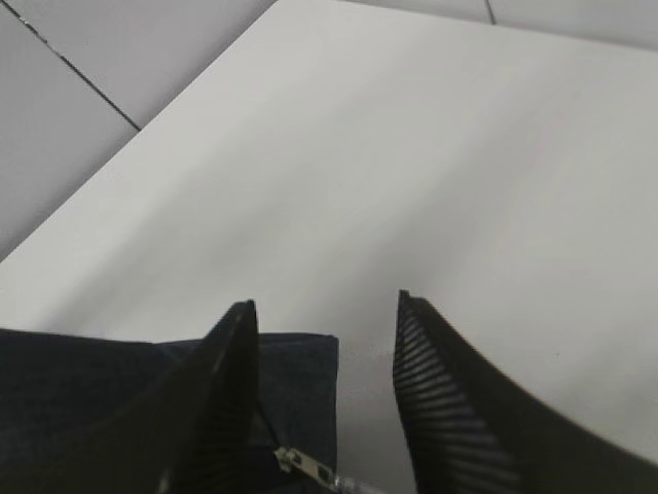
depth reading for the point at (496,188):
0.345 m
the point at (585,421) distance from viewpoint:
0.233 m
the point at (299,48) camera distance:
0.664 m
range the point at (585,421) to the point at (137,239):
0.485 m
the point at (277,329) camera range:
0.371 m
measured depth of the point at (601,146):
0.324 m
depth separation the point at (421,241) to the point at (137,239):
0.224 m
